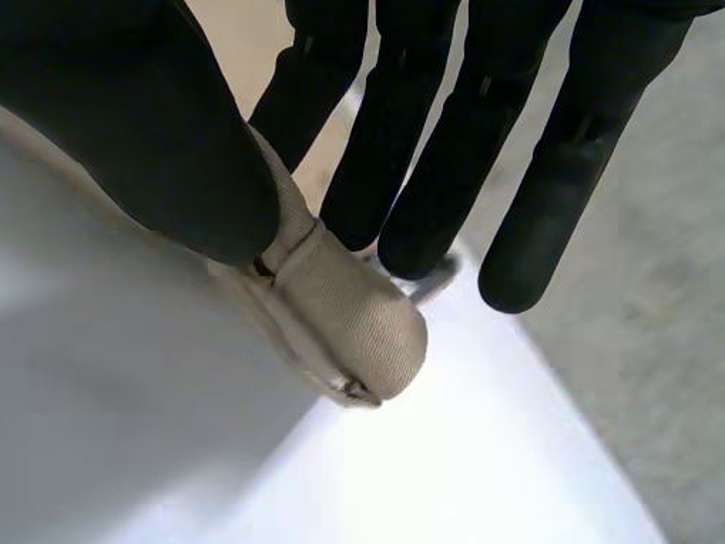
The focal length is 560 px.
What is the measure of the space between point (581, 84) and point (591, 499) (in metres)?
0.468

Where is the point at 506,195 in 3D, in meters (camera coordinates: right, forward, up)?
(0.155, 0.619, 0.082)

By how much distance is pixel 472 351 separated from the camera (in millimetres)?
467

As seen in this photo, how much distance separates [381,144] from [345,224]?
0.069 feet

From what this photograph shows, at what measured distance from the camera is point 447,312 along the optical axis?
1.560ft

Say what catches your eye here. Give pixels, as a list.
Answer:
- tan garment (345, 326)

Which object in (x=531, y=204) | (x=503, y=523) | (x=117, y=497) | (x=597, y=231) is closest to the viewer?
(x=531, y=204)

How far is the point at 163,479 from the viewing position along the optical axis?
18.1cm

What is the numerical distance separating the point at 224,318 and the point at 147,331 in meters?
0.043

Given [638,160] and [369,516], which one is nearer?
[369,516]

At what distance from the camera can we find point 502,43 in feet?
0.411

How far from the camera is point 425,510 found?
285 mm

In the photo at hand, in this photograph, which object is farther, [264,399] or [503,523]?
[503,523]

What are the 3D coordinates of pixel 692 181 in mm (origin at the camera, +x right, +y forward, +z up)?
(315, 549, 86)

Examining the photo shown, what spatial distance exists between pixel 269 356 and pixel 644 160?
46.5 centimetres

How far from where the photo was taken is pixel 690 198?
553 mm

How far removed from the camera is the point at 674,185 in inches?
21.88

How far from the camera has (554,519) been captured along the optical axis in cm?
40.4
